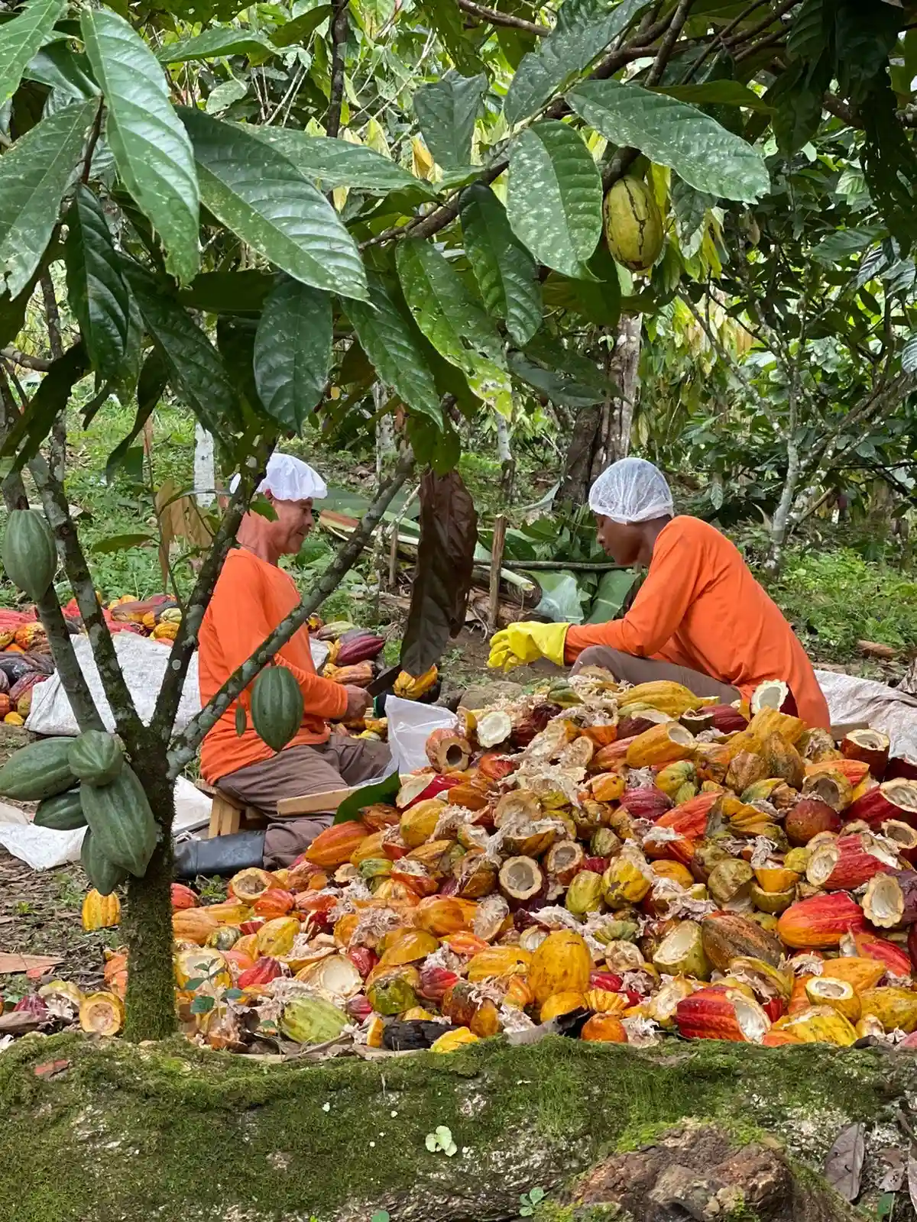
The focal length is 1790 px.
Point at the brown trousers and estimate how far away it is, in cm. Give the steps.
Location: (301, 782)
Edges: (264, 813), (384, 743)
Apparent span = √((384 − 264)² + (813 − 743)²) = 139 px
Real span ≈ 32.9 cm
Distance from the camera = focal length × real span ÷ apparent span = 1790 × 32.9 ÷ 139 = 423.7 cm
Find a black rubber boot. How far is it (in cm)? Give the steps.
Location: (219, 855)
Edges: (175, 863), (263, 846)
Apparent span = √((263 − 175)² + (863 − 846)²) = 90 px
Real span ≈ 20.5 cm
Distance from the camera = focal length × real span ÷ apparent span = 1790 × 20.5 ÷ 90 = 407.7 cm
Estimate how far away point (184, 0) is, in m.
2.561
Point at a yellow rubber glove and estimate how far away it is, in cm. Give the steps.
Location: (527, 644)
Edges: (490, 653), (566, 635)
Apparent span = √((566 − 490)² + (653 − 635)²) = 78 px
Real span ≈ 19.5 cm
Distance from the camera = focal length × real span ÷ apparent span = 1790 × 19.5 ÷ 78 = 447.5 cm
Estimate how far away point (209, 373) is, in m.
2.294
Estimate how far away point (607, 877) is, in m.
3.185
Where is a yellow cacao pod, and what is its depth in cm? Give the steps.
Location: (633, 224)
Edges: (626, 177), (641, 270)
Apparent span = √((641 − 626)² + (270 − 177)²) = 94 px
Real span ≈ 13.3 cm
Distance from the camera = focal length × real span ÷ apparent span = 1790 × 13.3 ÷ 94 = 253.3 cm
